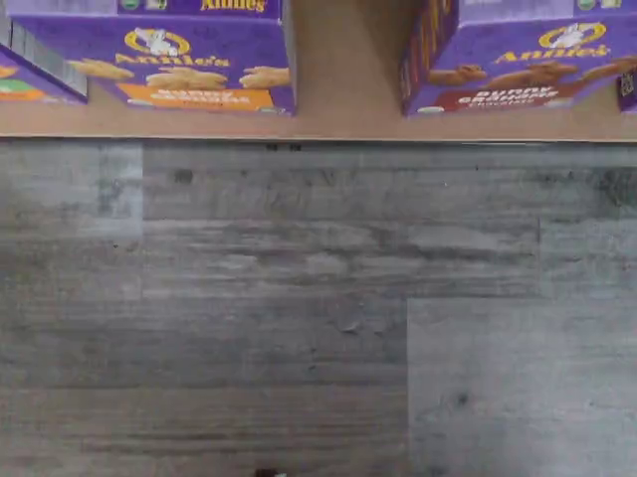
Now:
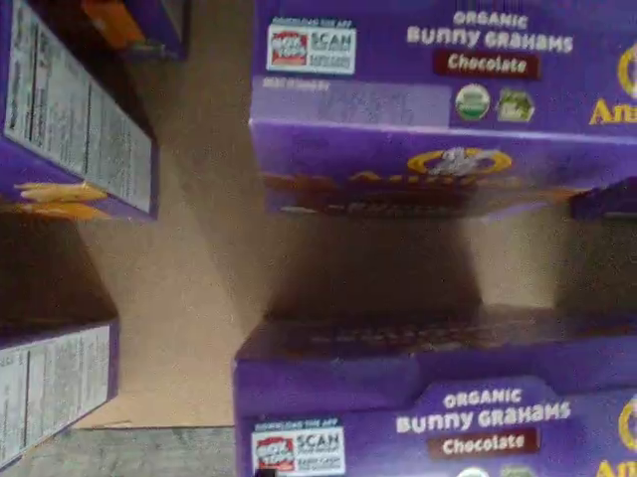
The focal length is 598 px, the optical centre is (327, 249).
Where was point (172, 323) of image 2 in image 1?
[333, 66]
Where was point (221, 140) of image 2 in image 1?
out of view
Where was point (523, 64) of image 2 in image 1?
out of view
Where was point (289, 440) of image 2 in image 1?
out of view
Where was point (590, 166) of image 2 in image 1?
out of view
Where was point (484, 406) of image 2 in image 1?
out of view
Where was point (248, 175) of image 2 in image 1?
out of view
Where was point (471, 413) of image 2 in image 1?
out of view
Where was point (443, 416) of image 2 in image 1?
out of view
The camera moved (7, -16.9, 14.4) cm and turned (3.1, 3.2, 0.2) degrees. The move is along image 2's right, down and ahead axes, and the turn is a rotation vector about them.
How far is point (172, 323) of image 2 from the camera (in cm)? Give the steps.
Same point in image 1: (333, 66)
Lens distortion: small
With the camera's turn undone = (333, 66) rotated by (-3.1, -3.2, -0.2) degrees = (299, 101)
Parallax in y = 101 - 323 = -222 px
Pixels from centre = 101 - 249 = -148 px
Depth = (focal length × move down - pixels from centre × move ahead) / parallax = (598 × (-16.9) - (-148) × 14.4) / (-222) = (-10106.2 - (-2131.2)) / (-222) = -7975 / (-222) = 35.9 cm
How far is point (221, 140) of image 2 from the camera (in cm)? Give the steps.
Same point in image 1: out of view, so can't triangulate
Estimated depth ≈ 36.8 cm
